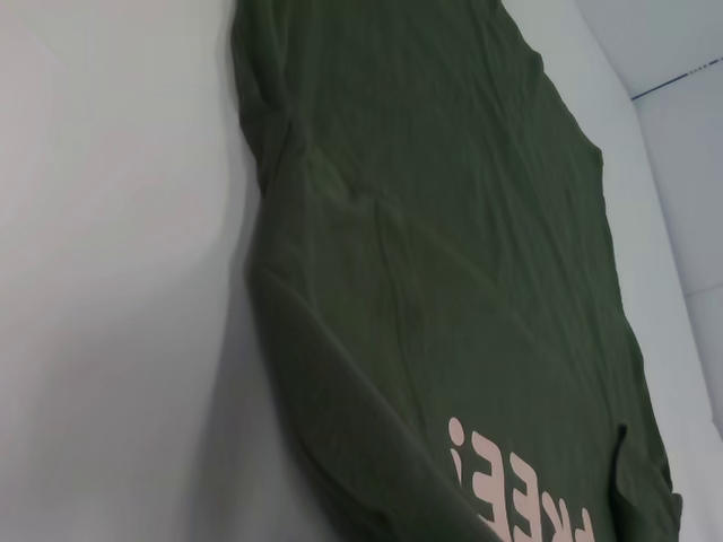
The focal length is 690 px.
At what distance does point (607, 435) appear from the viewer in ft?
1.659

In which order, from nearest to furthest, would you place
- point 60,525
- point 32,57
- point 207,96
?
point 60,525 → point 32,57 → point 207,96

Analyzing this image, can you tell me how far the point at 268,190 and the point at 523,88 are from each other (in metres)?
0.425

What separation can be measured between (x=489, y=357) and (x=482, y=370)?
1.5 cm

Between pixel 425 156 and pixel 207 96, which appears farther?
pixel 425 156

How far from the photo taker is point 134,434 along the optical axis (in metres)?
0.188

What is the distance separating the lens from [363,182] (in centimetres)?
32.6

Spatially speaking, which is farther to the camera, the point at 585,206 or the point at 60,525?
the point at 585,206

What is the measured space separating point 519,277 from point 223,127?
0.861ft

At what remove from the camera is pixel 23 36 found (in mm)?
200

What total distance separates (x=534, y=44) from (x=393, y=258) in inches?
19.33

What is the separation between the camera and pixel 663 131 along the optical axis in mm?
1106

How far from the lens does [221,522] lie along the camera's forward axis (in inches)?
7.94

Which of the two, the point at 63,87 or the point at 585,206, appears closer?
the point at 63,87

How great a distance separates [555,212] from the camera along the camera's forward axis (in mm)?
585

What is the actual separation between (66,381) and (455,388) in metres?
0.208

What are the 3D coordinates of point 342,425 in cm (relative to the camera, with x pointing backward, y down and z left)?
(-23.5, 5.1, 0.4)

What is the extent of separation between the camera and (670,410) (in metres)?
0.698

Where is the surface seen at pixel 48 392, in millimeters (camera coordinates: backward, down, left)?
(-171, 29, 75)

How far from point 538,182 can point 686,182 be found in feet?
1.942

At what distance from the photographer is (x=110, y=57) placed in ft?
0.740

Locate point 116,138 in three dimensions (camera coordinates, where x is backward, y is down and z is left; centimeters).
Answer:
(-21.6, -4.3, 7.4)

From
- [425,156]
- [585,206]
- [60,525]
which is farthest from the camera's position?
[585,206]
